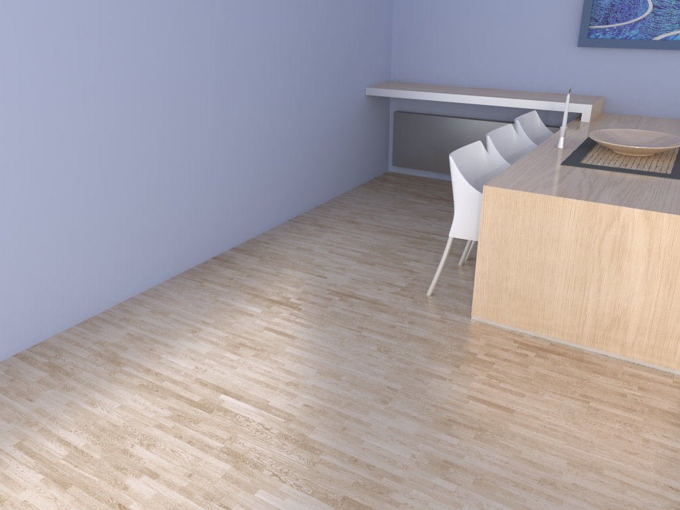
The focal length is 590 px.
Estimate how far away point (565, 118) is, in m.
3.376
